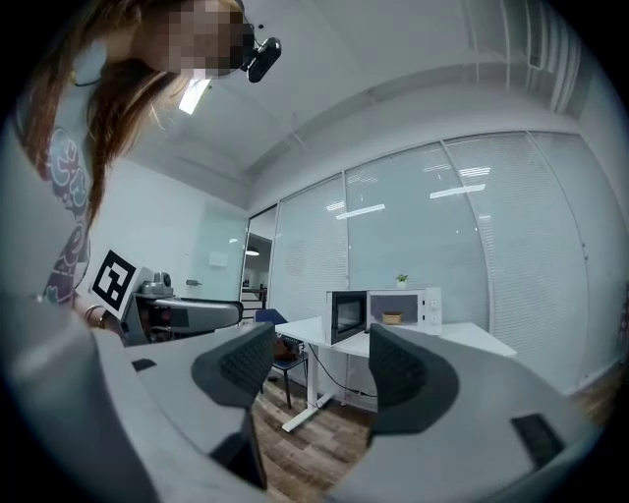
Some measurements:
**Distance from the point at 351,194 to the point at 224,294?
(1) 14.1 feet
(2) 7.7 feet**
(2) 7.7 feet

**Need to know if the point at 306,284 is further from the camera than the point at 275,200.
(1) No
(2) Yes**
(1) No

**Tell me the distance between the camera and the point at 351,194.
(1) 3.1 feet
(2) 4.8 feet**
(2) 4.8 feet

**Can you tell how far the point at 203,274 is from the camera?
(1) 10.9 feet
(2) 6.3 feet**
(2) 6.3 feet

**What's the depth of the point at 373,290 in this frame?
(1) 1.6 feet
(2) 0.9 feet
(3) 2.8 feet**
(3) 2.8 feet

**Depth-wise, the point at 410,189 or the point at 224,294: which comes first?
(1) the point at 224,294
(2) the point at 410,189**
(2) the point at 410,189

